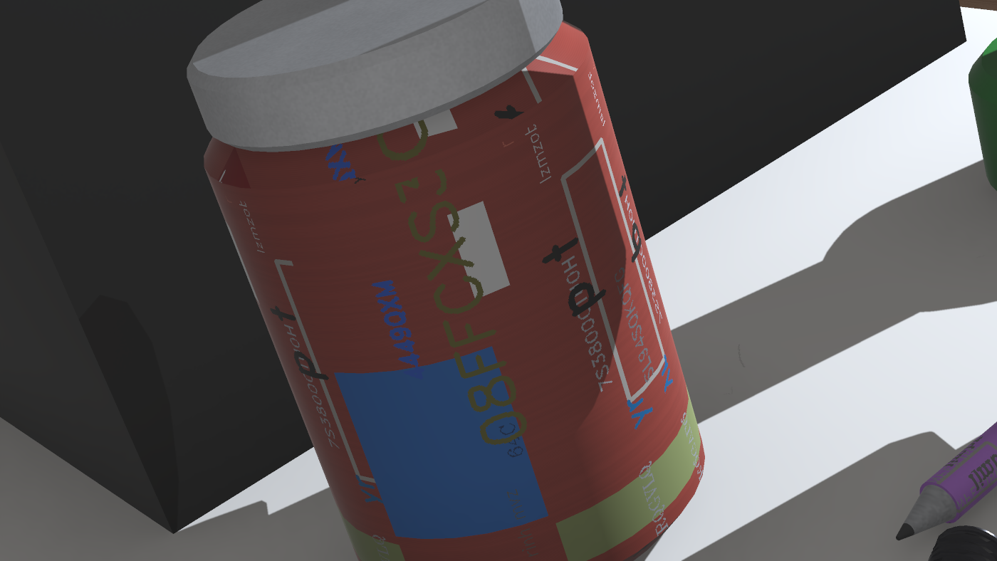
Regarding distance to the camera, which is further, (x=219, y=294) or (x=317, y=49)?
(x=219, y=294)

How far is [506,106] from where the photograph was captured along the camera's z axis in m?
0.321

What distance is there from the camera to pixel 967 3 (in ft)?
10.886

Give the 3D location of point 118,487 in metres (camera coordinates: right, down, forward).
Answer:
(-0.097, 0.053, 0.453)

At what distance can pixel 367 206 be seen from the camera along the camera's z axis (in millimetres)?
319

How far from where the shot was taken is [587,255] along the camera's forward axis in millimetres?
337

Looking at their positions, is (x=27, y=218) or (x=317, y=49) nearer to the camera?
(x=317, y=49)

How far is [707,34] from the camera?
50.4cm

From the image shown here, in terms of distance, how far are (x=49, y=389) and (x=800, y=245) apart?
201 mm

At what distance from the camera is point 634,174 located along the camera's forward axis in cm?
49.7

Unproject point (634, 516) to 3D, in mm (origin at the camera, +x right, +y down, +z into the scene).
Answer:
(27, 47, 356)

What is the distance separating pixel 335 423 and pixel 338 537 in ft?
0.216

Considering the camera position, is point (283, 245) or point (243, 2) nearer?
point (283, 245)

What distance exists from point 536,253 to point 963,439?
10.6 cm

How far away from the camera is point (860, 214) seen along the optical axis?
0.479 meters

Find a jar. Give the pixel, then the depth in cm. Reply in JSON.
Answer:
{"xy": [451, 275], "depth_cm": 32.5}

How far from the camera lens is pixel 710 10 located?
1.649 ft

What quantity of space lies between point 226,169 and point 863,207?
0.690ft
